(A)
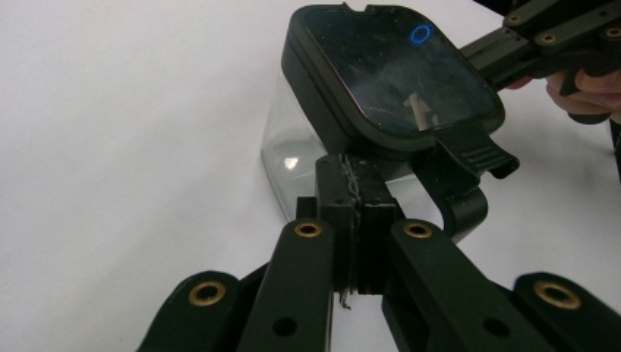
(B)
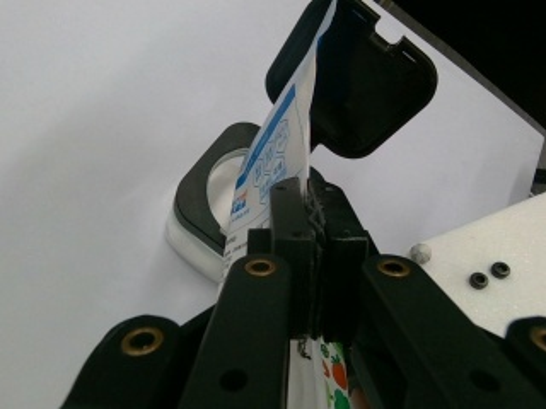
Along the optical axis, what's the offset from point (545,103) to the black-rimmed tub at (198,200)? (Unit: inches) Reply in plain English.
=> Estimated -18.1 inches.
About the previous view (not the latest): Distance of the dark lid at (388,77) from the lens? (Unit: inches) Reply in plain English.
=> 4.1 inches, roughly.
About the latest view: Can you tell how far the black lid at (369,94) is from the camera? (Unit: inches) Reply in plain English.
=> Around 7.2 inches.
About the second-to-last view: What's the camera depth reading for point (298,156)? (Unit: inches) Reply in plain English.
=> Its depth is about 7.3 inches.
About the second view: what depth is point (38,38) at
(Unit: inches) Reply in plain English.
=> About 10.8 inches from the camera.
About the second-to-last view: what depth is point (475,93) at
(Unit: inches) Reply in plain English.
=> It's 4.8 inches away.
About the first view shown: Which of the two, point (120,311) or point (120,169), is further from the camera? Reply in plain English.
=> point (120,169)
